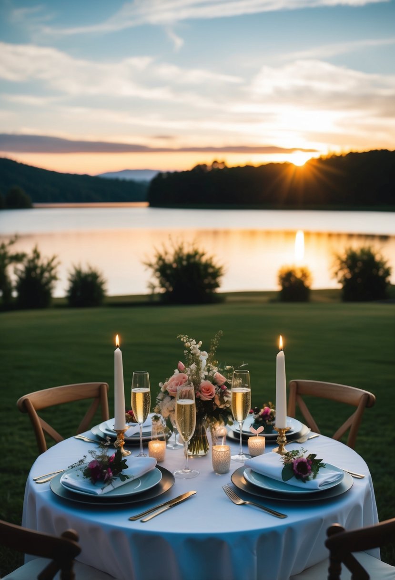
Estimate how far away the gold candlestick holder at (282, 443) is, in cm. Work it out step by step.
Opposite edges: (283, 428), (281, 455)
Physical size ≈ 12.5 cm
Size in the image = √((283 - 281)² + (455 - 428)²) = 27 px
Focal length ≈ 530 px
Distance = focal length · physical size / size in the image = 530 · 12.5 / 27 = 245.4 cm
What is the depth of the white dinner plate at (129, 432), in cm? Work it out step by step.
Opposite edges: (92, 429), (152, 422)
Physical size ≈ 33.7 cm
Size in the image = √((152 - 92)² + (429 - 422)²) = 60 px
Distance = focal length · physical size / size in the image = 530 · 33.7 / 60 = 297.7 cm
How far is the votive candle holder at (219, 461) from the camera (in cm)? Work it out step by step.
Opposite edges: (221, 444), (221, 474)
Physical size ≈ 13.7 cm
Size in the image = 474 - 444 = 30 px
Distance = focal length · physical size / size in the image = 530 · 13.7 / 30 = 242.0 cm
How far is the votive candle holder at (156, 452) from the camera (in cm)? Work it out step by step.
Opposite edges: (157, 439), (157, 462)
Physical size ≈ 11.3 cm
Size in the image = 462 - 439 = 23 px
Distance = focal length · physical size / size in the image = 530 · 11.3 / 23 = 260.4 cm
